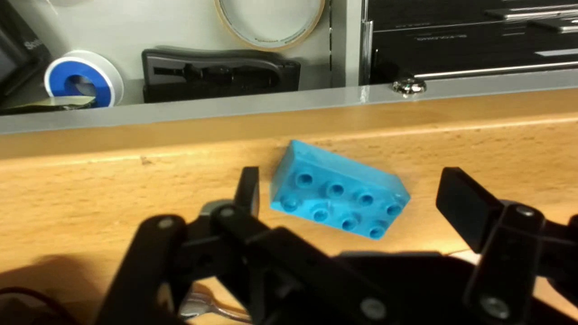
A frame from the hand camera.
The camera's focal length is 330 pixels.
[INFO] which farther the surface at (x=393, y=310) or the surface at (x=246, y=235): the surface at (x=246, y=235)
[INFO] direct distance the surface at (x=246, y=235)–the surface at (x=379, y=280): 39 millimetres
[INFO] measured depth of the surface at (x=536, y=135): 175 millimetres
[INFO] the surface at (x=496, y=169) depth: 185 millimetres
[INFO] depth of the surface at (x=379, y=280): 84 millimetres
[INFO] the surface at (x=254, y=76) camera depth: 302 millimetres
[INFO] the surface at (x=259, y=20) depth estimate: 294 millimetres
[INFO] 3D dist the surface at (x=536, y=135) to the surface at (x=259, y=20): 227 millimetres
